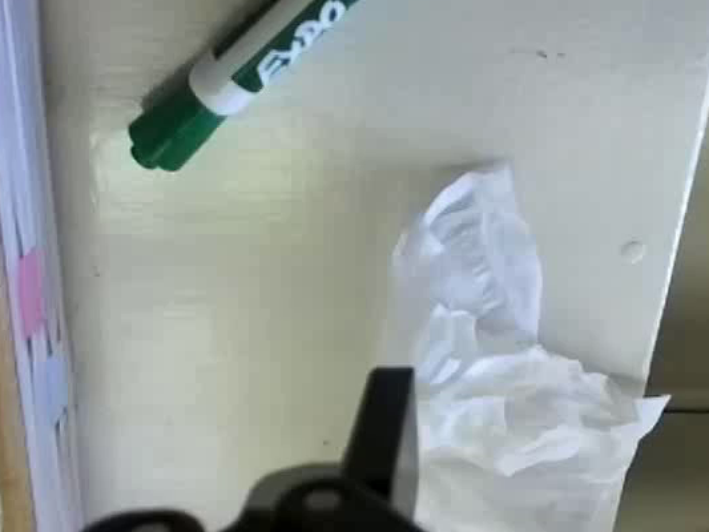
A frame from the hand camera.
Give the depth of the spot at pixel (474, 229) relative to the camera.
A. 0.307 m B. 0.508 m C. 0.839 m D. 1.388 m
A
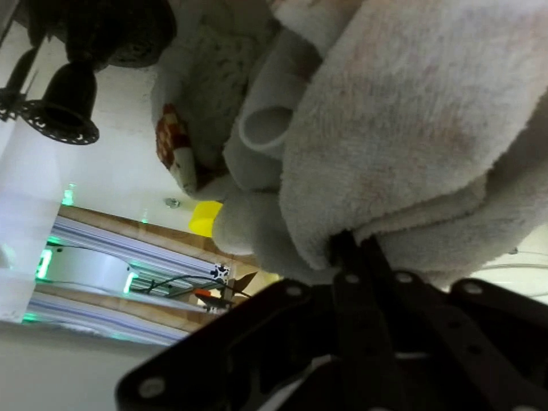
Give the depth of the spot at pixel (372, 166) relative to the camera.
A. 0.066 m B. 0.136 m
B
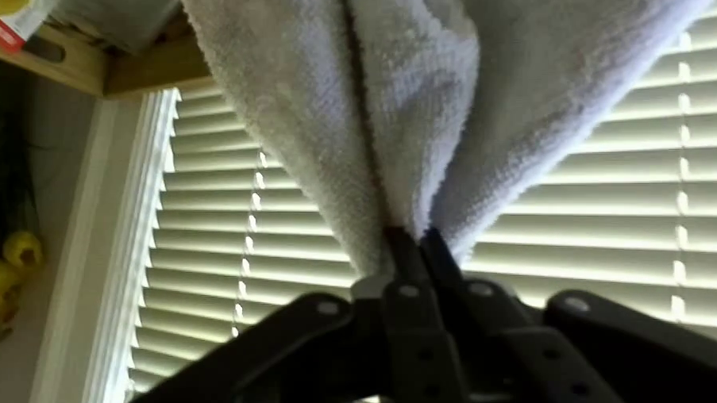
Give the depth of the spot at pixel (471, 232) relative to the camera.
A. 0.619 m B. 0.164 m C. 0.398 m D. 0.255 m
B
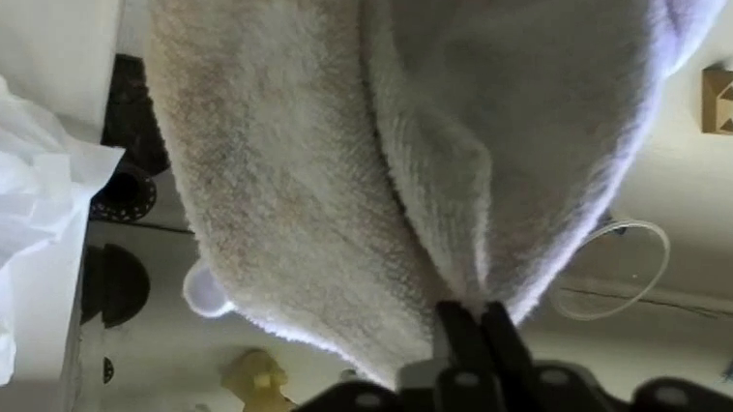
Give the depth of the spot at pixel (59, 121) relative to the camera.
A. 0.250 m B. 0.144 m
A
